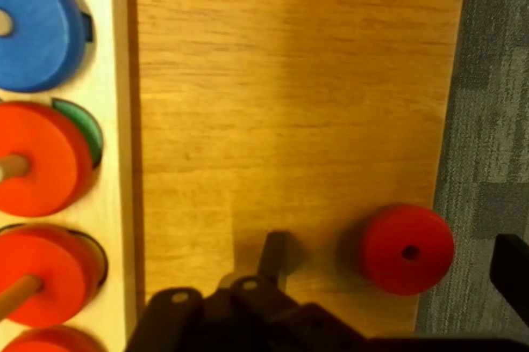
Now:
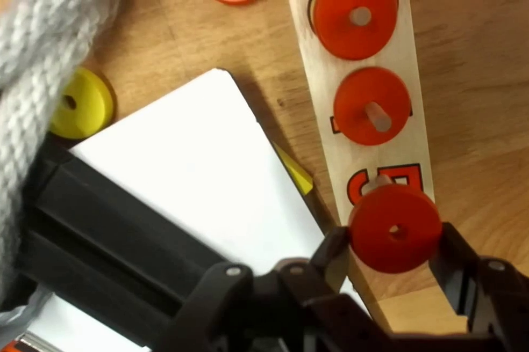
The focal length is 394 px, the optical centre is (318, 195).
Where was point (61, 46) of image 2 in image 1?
out of view
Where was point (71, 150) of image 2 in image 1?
out of view
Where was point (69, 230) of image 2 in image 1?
out of view
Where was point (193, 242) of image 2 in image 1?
out of view
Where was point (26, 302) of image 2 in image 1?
out of view
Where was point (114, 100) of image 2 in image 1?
out of view
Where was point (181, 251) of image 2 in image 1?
out of view
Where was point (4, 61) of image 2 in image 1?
out of view
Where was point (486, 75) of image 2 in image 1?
out of view
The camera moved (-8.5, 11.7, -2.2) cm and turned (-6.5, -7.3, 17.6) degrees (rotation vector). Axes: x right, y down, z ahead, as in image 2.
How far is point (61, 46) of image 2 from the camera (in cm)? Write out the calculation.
In image 1: out of view, so can't triangulate
Estimated depth: about 16.1 cm
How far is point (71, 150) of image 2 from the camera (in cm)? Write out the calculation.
In image 1: out of view, so can't triangulate
Estimated depth: about 18.9 cm
